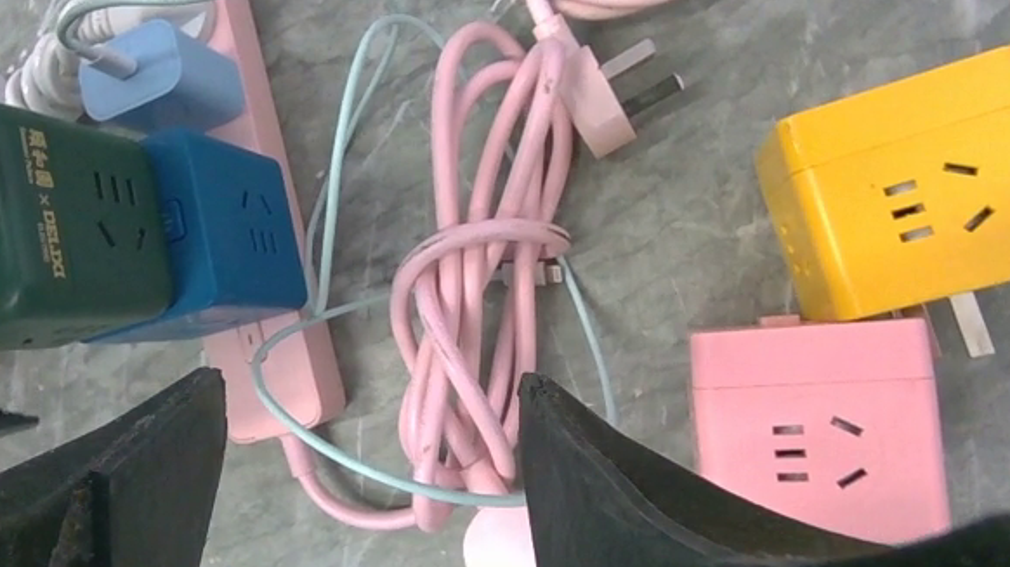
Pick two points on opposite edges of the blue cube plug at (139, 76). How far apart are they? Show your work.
Actual span ≈ 5.7 cm
Edge pixels: (78, 78), (238, 73)
Apparent span = √((238 - 78)² + (78 - 73)²) = 160 px
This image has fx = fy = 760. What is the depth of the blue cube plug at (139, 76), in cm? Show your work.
Depth = focal length × actual span / apparent span = 760 × 5.7 / 160 = 27.1 cm
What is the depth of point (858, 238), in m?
0.197
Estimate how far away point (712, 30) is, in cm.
26.7
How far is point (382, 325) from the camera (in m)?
0.305
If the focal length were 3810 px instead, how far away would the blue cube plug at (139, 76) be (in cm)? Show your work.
Depth = focal length × actual span / apparent span = 3810 × 5.7 / 160 = 135.7 cm
